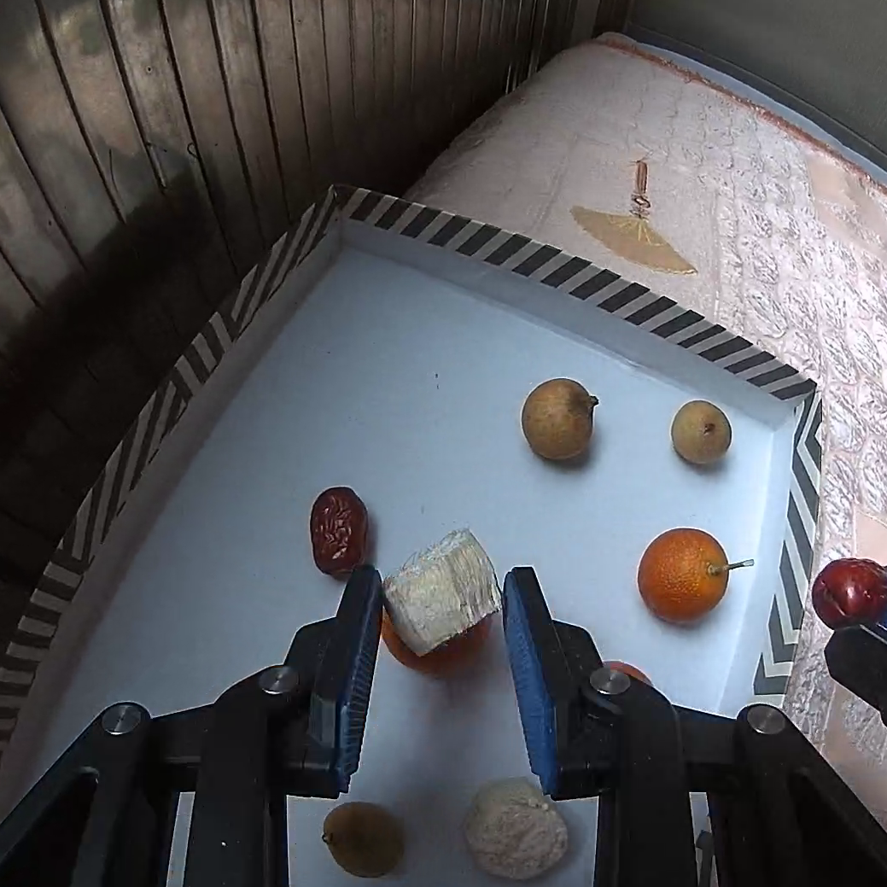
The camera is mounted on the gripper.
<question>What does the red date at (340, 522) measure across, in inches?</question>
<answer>0.7 inches</answer>
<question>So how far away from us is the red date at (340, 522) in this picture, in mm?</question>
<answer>162 millimetres</answer>
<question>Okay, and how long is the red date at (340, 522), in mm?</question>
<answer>29 millimetres</answer>
